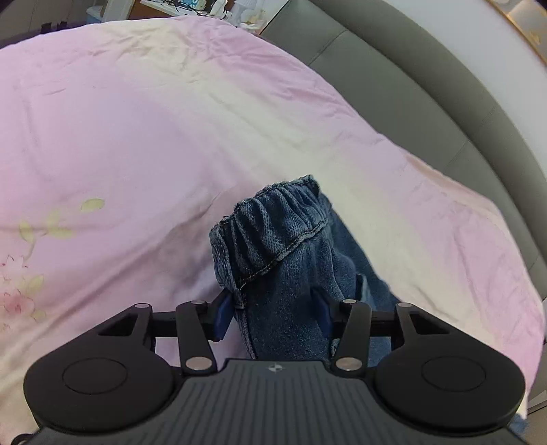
Where in the image do you see the grey padded headboard, and how far from the camera (in m)? If something is missing from the image, reply "null". Answer: (427, 92), 0.75 metres
Would you say point (302, 85) is behind point (82, 182), depth-wise, from the camera's view? Answer: Yes
Point to the bed cover, then give the depth in m. If something is missing from the image, reply "null". Answer: (136, 136), 0.24 metres
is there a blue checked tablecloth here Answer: No
